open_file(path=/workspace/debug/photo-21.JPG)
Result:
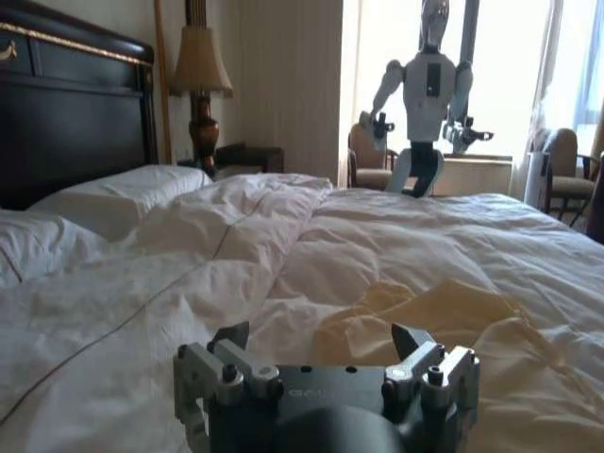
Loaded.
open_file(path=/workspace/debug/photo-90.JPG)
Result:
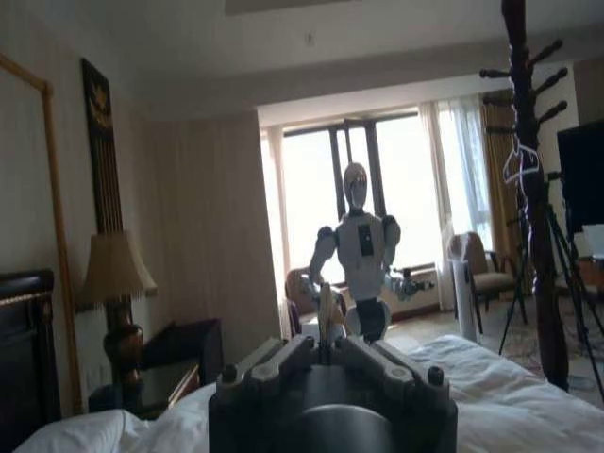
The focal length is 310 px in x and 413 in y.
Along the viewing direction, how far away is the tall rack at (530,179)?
About 130 cm

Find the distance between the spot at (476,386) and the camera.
About 116 cm

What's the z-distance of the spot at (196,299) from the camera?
About 325 cm

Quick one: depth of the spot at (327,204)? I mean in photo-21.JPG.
About 140 cm

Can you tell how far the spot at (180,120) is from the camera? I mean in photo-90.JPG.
About 340 cm

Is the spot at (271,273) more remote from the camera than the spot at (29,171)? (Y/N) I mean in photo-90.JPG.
Y

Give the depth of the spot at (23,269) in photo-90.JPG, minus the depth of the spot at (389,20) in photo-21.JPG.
-279 cm

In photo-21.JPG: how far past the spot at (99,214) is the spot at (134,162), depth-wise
About 64 cm

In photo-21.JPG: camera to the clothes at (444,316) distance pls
About 56 cm

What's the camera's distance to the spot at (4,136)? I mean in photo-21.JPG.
About 110 cm

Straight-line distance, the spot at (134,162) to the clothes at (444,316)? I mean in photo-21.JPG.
About 179 cm

